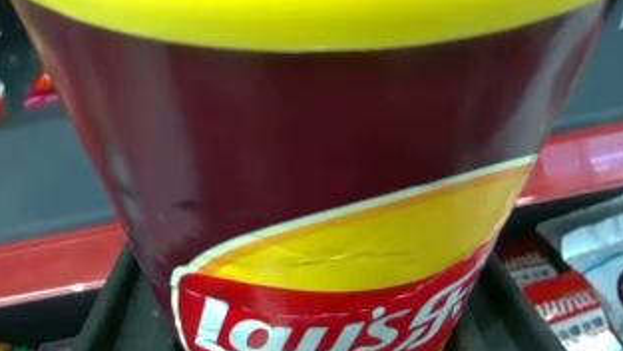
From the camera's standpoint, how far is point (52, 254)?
377mm

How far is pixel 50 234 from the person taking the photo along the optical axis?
14.87 inches

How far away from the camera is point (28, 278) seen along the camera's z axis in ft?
1.243

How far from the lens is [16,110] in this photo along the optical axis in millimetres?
514

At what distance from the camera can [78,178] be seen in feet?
1.377

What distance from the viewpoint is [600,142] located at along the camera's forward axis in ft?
1.295

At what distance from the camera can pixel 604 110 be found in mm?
400

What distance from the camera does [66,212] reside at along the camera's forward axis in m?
0.392

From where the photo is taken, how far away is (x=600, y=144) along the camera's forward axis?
39.5 centimetres

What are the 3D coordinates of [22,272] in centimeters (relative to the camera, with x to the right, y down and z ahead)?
(-17.6, 5.9, 37.8)
